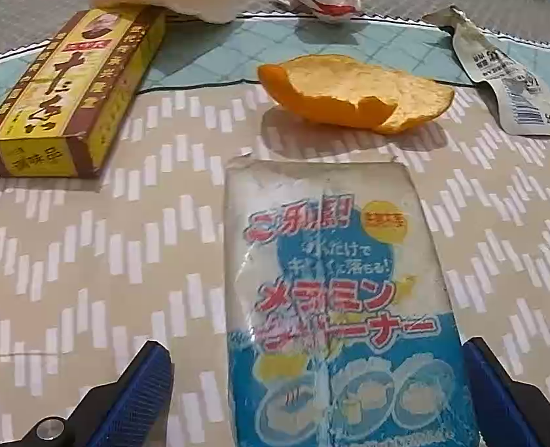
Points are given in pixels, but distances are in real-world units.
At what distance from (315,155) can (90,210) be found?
9.8cm

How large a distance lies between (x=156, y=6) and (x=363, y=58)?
5.07 inches

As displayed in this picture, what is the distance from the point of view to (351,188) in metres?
0.115

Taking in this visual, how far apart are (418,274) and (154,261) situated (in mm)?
89

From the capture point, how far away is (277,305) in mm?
95

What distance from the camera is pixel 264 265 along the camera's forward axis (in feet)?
0.329

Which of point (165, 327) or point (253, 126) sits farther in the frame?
point (253, 126)

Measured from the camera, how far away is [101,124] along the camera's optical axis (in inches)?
6.04

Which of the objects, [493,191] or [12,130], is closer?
[12,130]

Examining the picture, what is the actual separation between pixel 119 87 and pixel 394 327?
0.152 meters

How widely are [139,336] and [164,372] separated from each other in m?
0.020

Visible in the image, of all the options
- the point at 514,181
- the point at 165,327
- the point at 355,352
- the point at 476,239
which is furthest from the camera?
the point at 514,181

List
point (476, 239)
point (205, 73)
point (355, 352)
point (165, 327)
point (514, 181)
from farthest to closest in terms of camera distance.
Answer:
point (205, 73), point (514, 181), point (476, 239), point (165, 327), point (355, 352)

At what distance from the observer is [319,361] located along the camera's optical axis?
8.9 cm

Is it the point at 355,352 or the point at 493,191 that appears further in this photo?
the point at 493,191

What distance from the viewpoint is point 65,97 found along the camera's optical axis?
152 mm

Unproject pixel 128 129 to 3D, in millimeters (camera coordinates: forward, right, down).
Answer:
(175, -69, -44)

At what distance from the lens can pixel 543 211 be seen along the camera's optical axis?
167 millimetres

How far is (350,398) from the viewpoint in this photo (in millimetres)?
84

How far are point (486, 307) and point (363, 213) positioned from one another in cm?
7.0

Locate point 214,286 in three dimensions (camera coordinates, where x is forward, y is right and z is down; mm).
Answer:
(136, -21, 21)

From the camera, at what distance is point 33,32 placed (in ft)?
0.787

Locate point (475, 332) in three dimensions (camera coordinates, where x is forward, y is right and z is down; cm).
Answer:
(13.1, 7.3, 4.0)
